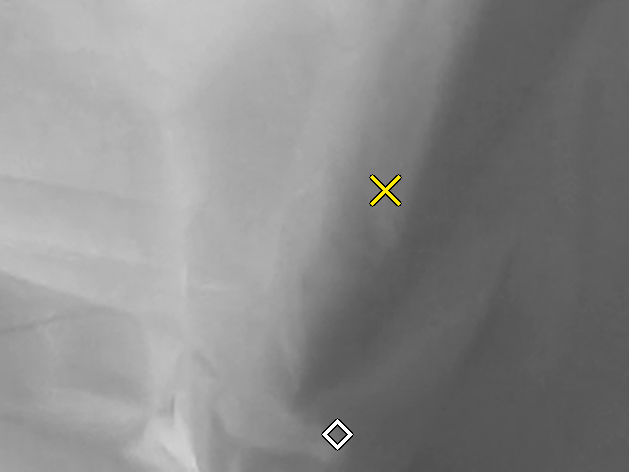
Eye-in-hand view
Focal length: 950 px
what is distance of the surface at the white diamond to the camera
roughly 3.2 inches
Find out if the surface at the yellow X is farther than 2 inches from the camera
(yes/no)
yes
